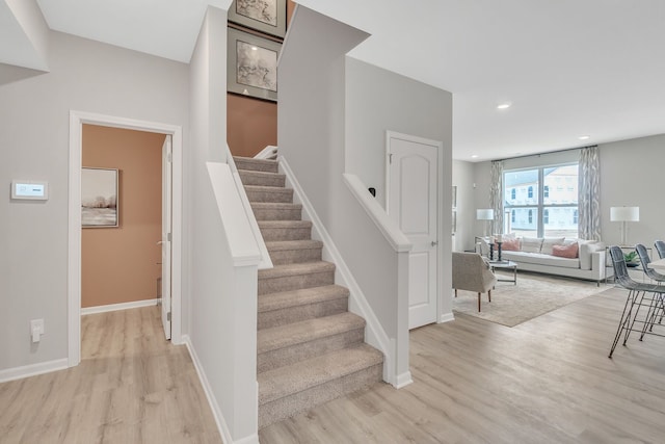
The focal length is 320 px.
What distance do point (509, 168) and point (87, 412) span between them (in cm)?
902

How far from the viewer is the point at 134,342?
3.11 m

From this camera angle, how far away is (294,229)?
10.6 ft

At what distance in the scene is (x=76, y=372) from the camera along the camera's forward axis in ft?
8.27

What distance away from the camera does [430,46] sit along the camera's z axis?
272cm

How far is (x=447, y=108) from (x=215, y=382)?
11.7 ft

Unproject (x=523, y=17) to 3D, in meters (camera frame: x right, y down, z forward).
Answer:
(1.36, -1.46, 2.29)

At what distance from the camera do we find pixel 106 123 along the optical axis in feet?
9.14

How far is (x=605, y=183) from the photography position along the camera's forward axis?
6.44m

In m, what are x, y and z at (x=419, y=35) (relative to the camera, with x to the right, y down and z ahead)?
(0.70, -1.49, 2.57)

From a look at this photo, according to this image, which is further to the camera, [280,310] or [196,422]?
[280,310]

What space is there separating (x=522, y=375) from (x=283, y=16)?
5523mm

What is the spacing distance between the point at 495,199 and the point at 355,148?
22.2 feet

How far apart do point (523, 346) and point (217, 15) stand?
3.84 meters

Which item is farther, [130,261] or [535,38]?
[130,261]

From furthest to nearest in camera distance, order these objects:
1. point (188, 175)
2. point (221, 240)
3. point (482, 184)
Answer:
1. point (482, 184)
2. point (188, 175)
3. point (221, 240)

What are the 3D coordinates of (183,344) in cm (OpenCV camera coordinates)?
(-143, 117, 306)

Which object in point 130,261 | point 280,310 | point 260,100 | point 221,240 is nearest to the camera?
point 221,240

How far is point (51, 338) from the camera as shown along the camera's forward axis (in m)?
2.57

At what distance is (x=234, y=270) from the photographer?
1.63 metres

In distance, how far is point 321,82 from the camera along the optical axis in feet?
10.5

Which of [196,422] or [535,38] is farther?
[535,38]

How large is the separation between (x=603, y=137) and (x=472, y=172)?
3.27 metres
